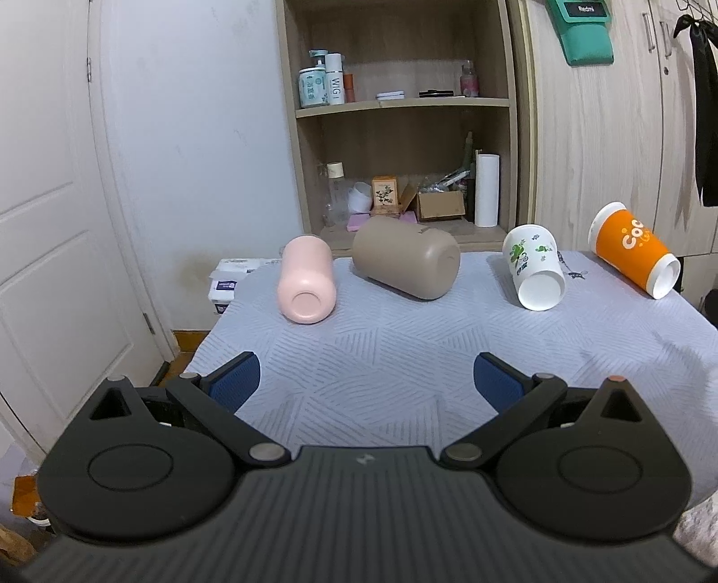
### With the gripper fingers opening to 81 mm, is the pink cup at [306, 280] too wide to fit between them? (yes/no)
no

### Moving the orange cup at [635, 256] horizontally to reach the tan cup at [406, 257]: right or left?
left

### What horizontal direction, left or right, takes the orange cup at [635, 256] to the pink cup at [306, 280] in this picture?
left

